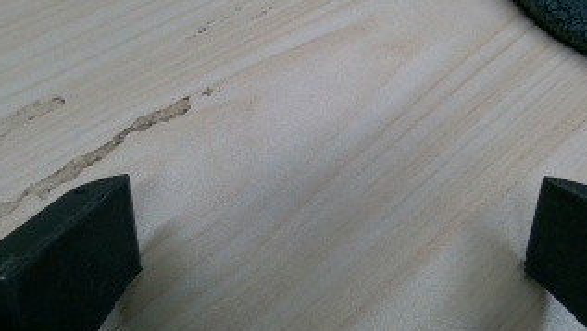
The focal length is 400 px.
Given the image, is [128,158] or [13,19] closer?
[128,158]

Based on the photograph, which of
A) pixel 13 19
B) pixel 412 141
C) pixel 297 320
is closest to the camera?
pixel 297 320

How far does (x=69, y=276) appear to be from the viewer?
66 millimetres

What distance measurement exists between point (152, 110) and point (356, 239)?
0.069m

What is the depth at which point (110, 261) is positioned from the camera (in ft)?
0.251

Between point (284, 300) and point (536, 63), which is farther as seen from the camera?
point (536, 63)

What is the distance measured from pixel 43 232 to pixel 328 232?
0.061m

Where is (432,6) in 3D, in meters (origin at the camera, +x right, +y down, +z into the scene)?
(0.047, -0.054, 0.136)

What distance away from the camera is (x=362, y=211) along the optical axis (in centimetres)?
10.3

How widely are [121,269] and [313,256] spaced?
0.043 m

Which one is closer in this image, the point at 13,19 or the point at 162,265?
the point at 162,265

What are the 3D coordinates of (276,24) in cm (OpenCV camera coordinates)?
(-0.6, -4.6, 13.2)

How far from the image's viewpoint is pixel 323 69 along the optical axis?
0.124 meters

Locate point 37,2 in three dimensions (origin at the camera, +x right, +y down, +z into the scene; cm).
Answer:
(-8.8, -5.6, 13.8)

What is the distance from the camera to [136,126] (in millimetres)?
115

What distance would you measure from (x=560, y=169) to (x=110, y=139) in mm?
125

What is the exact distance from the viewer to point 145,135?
0.373 ft

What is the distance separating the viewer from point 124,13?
0.442 ft

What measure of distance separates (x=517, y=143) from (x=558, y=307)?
0.044m

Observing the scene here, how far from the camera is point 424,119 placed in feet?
0.379

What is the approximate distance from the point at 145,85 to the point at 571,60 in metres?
0.133

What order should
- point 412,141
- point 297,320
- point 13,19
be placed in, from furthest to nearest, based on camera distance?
point 13,19
point 412,141
point 297,320

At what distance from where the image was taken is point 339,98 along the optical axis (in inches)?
4.68
